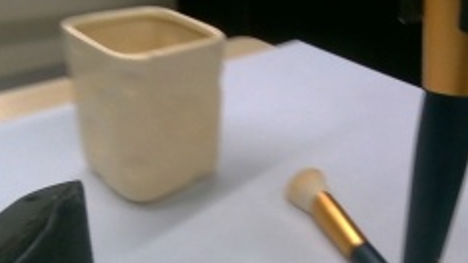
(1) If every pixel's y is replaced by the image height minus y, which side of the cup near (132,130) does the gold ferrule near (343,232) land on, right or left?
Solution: right
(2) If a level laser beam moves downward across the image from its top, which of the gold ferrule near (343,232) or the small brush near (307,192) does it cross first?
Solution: the small brush
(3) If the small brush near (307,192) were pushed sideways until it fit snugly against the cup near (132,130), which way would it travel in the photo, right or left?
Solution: left
